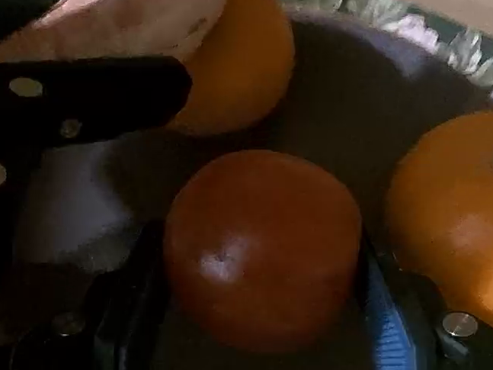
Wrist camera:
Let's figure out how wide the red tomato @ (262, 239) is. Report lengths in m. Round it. 0.04 meters
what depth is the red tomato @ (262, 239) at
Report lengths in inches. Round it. 4 inches
